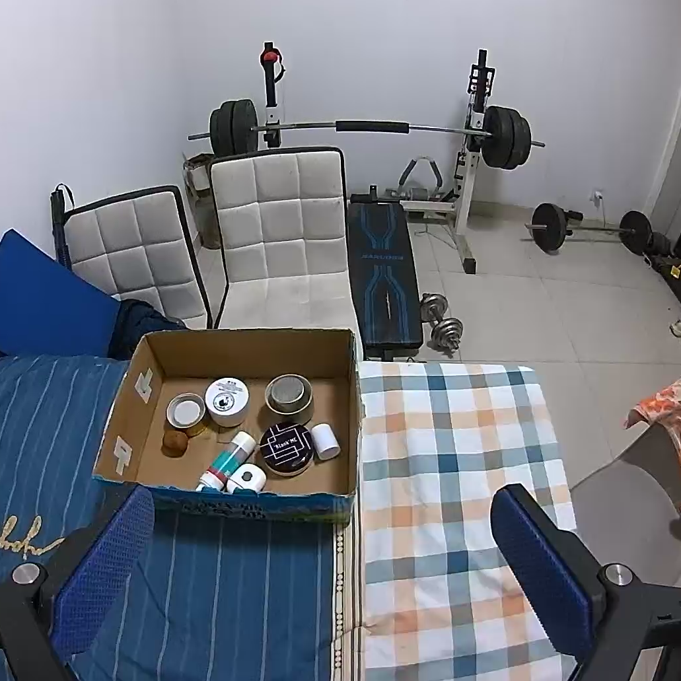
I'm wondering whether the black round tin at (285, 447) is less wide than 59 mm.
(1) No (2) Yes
1

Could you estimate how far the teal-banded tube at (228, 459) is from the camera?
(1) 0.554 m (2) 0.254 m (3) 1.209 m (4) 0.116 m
1

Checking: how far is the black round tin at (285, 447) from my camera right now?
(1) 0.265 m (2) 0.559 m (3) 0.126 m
2

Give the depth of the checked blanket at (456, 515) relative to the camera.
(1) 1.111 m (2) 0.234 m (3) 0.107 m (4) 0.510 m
4

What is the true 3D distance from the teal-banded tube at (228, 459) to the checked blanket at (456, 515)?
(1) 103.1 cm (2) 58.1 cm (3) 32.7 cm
3

